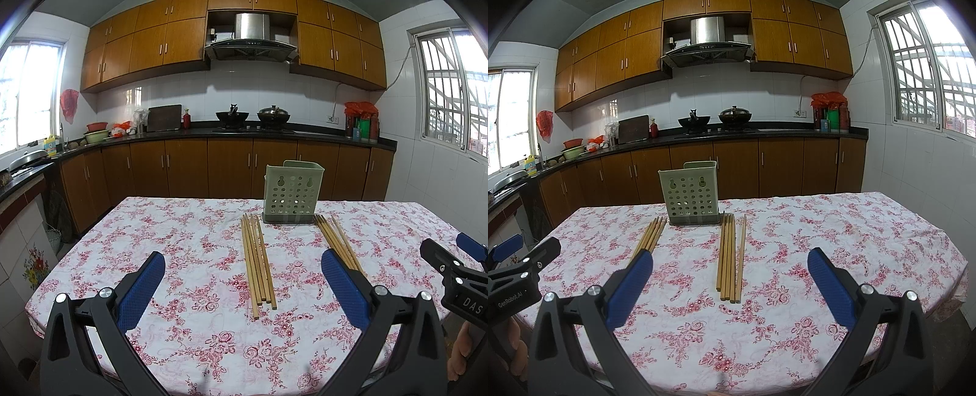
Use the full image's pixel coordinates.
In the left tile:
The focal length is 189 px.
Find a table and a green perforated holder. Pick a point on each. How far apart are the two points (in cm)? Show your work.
Table: pixel (91, 243), depth ≈ 32.1 cm
Green perforated holder: pixel (291, 191), depth ≈ 42.6 cm
Offset in the image plane ≈ 47.7 cm
Depth offset = 42.6 − 32.1 = 10.5 cm
Distance = √(offset in the image plane² + depth offset²) = √(47.7² + 10.5²) = 48.8 cm
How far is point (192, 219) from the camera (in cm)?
46.2
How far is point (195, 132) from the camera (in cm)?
158.1
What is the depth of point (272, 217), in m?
0.456
